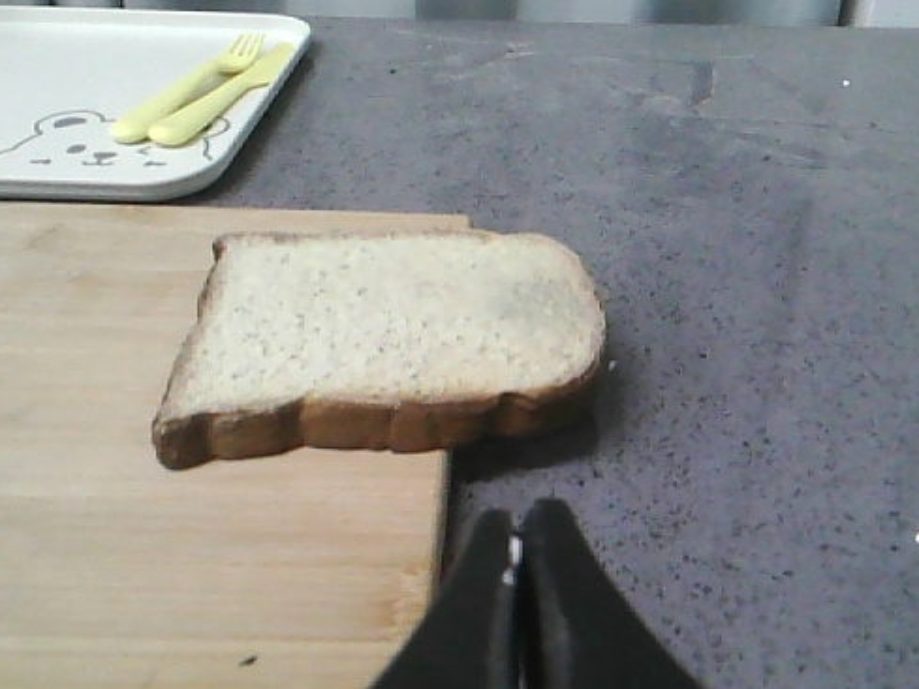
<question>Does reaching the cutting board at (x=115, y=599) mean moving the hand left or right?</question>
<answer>left</answer>
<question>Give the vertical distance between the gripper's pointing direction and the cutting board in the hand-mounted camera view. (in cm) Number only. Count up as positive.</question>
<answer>-7.5</answer>
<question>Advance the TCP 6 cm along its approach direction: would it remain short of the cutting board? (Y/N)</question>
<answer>Y</answer>
